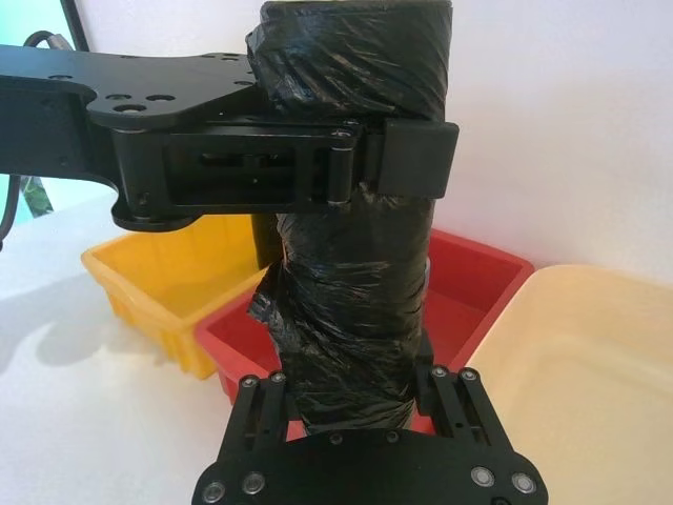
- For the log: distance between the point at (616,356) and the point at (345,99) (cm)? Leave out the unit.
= 37.5
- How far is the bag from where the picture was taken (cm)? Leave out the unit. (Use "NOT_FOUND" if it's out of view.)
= 12.5
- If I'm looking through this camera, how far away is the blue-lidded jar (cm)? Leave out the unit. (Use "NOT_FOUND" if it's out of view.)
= NOT_FOUND
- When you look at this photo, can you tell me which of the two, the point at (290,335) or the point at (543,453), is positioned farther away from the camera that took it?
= point at (543,453)
